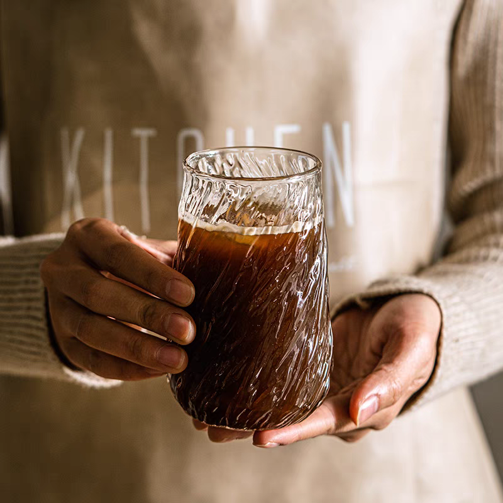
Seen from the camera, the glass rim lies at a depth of 435 millimetres.
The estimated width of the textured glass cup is 70 millimetres.
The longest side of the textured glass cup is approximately 131 millimetres.
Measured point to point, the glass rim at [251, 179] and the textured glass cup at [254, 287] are 50 millimetres apart.
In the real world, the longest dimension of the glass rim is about 64 millimetres.
